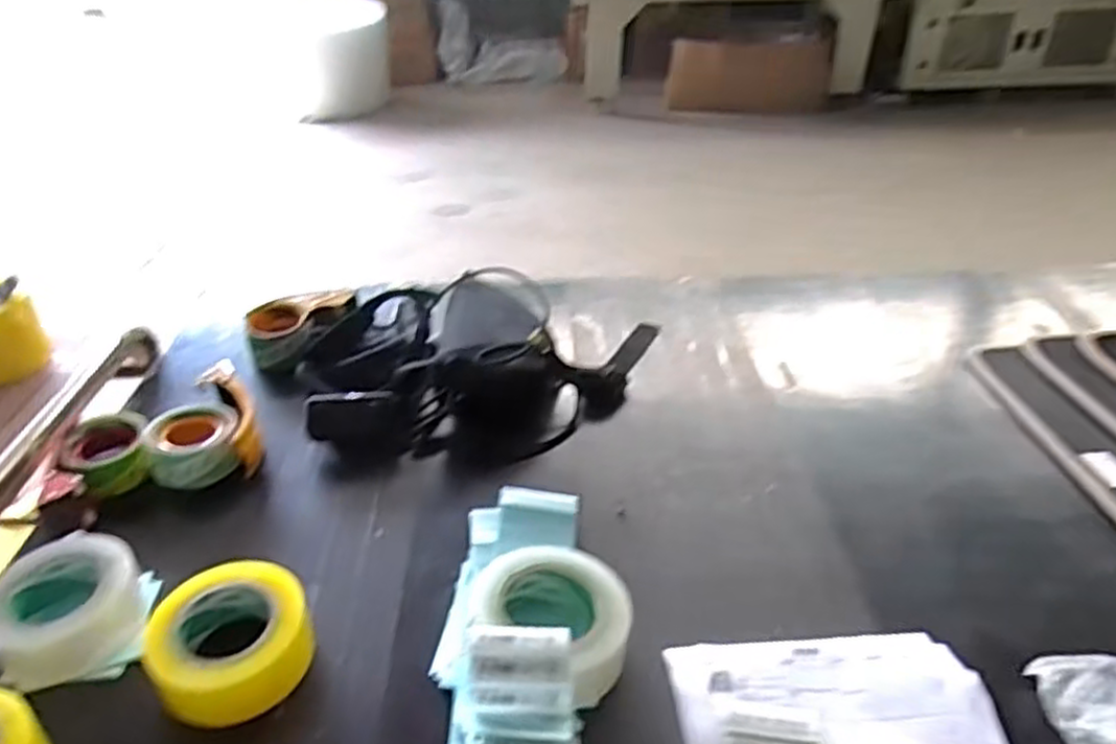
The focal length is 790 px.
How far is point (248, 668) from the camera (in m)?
0.59
